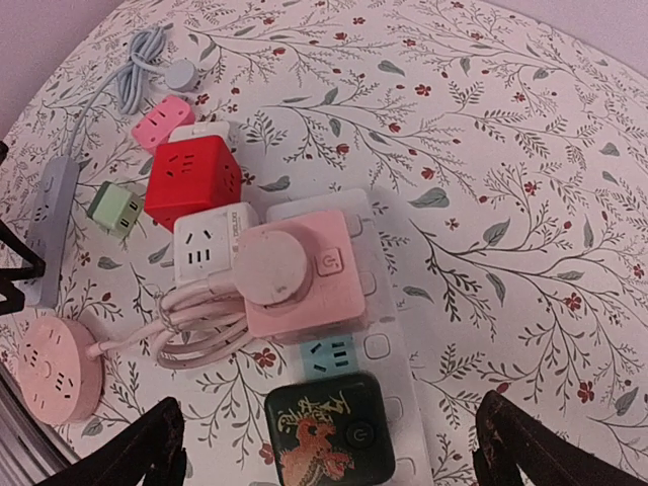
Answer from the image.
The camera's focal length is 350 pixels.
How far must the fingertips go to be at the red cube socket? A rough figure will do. 8 in from the fingertips.
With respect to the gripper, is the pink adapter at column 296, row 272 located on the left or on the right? For the pink adapter at column 296, row 272, it's left.
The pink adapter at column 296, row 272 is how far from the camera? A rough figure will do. Depth: 6 in.
